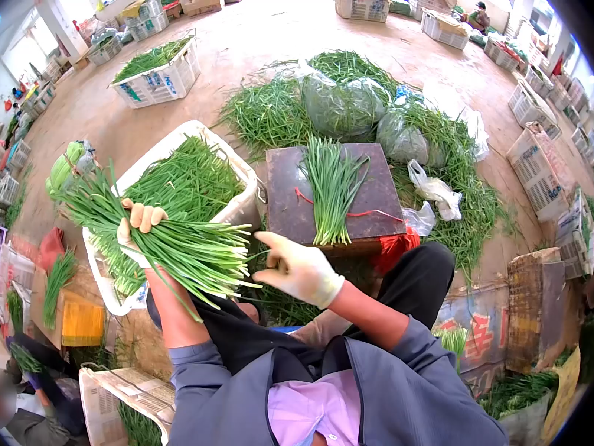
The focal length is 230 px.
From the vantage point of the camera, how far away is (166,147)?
781mm

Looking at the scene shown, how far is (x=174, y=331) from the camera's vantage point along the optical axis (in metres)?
0.35

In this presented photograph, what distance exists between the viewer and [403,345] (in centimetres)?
33.5

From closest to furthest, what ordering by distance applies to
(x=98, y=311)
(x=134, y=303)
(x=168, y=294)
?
(x=168, y=294)
(x=134, y=303)
(x=98, y=311)

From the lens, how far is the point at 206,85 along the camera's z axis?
1387mm

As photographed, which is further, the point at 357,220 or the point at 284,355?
the point at 357,220

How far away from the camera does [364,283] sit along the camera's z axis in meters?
0.87

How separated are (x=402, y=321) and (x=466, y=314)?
824mm

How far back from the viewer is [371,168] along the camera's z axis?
30.40 inches

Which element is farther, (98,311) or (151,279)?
(98,311)

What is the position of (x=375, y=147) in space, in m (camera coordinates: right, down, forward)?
(0.305, -0.287, 0.812)

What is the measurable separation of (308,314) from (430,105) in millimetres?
1363

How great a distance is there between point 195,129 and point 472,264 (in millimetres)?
1393

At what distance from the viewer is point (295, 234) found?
68.8 cm

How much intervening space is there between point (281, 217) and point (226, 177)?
231 millimetres

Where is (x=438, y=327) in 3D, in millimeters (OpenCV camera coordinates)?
(636, 451, 786)

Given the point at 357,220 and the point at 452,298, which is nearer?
the point at 357,220

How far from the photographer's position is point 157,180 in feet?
2.37

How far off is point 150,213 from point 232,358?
0.36m

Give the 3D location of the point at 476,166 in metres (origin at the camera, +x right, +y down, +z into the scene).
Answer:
(1.130, -0.346, 1.059)

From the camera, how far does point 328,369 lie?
378 millimetres

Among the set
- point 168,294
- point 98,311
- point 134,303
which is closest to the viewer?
point 168,294

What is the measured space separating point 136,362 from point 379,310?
1.14 m
